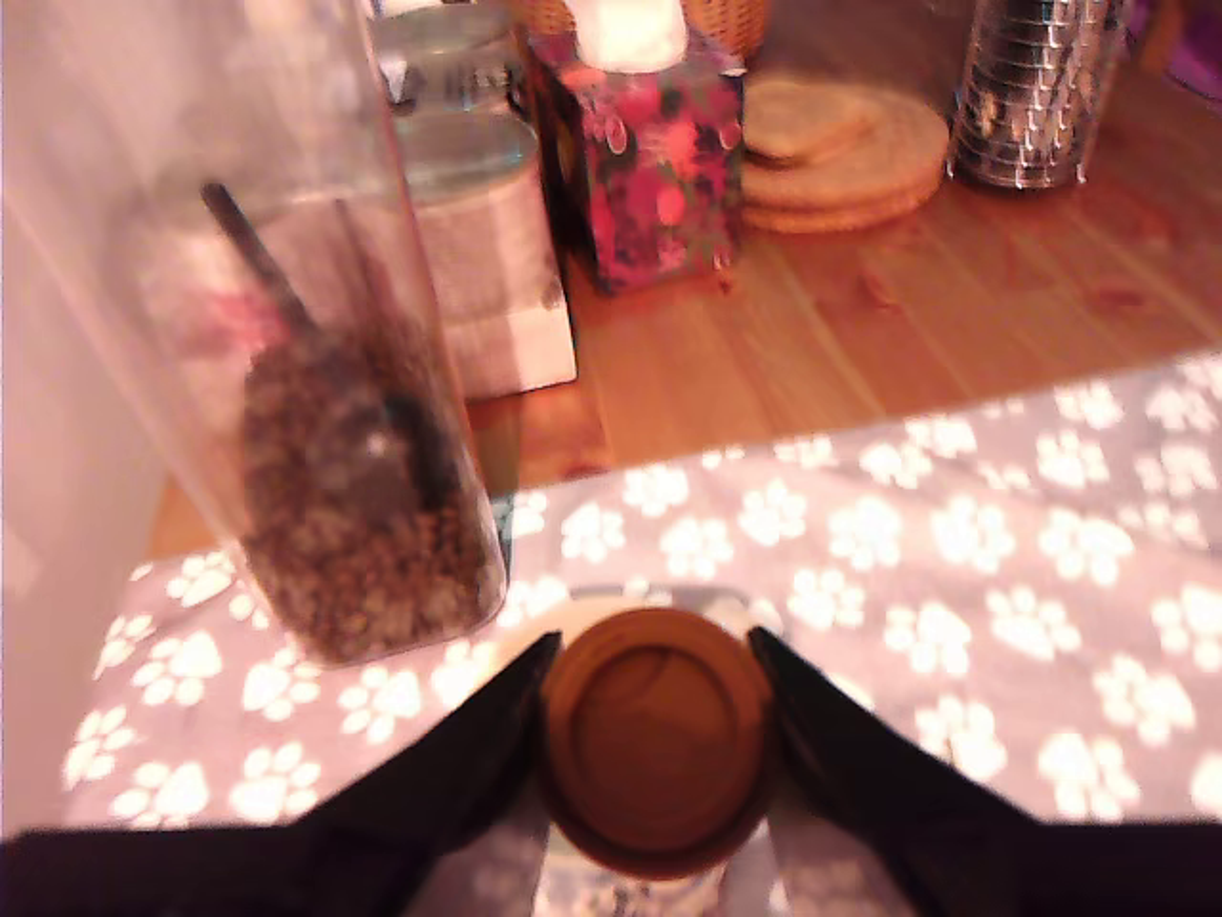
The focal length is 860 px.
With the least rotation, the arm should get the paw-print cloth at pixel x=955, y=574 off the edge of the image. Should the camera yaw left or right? Left
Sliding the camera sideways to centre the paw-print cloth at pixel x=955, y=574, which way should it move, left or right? Right
